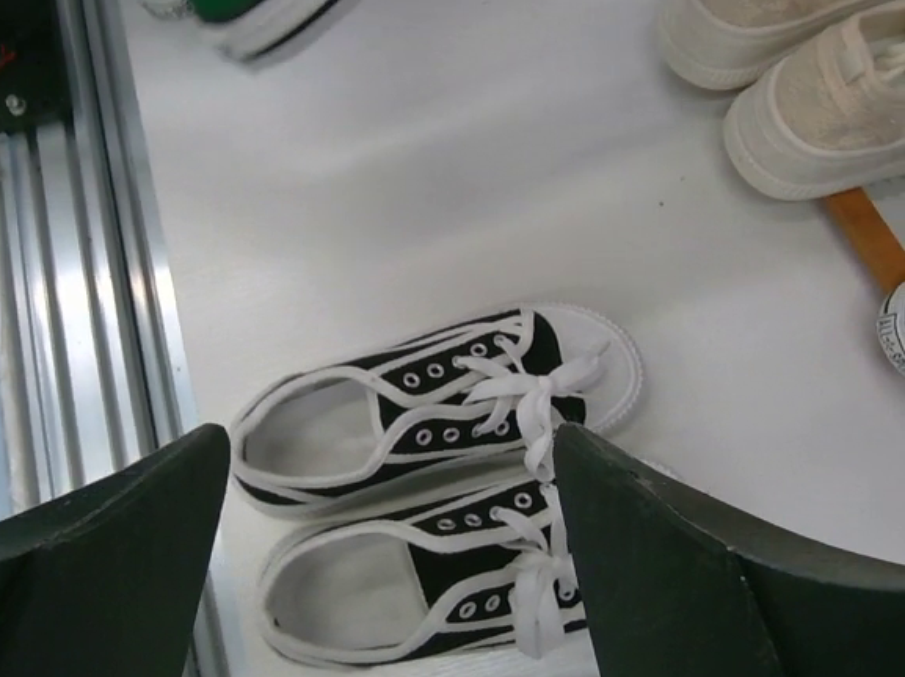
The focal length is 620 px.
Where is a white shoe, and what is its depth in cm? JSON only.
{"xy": [819, 130], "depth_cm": 32.8}
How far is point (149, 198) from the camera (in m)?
0.445
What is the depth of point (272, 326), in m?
0.412
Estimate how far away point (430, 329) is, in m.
0.400
